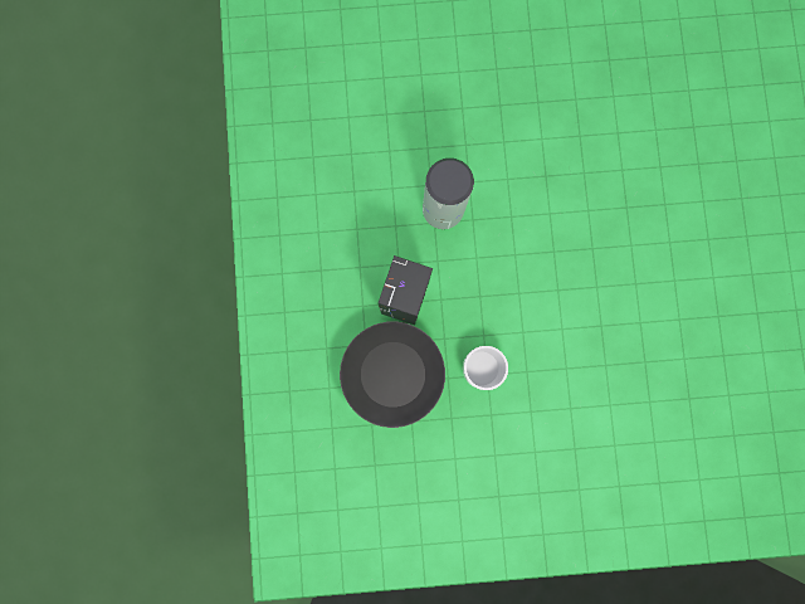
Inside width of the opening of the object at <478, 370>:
0.047 m
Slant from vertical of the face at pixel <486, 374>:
89°
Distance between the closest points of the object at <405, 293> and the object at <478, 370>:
0.073 m
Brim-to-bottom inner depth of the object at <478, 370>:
0.050 m
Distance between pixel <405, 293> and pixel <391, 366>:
0.143 m
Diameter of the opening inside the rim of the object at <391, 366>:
0.123 m
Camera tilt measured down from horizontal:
84°
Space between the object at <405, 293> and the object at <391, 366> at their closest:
0.005 m
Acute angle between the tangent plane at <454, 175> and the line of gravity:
90°
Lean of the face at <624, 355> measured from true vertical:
90°
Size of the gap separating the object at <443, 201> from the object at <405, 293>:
0.070 m
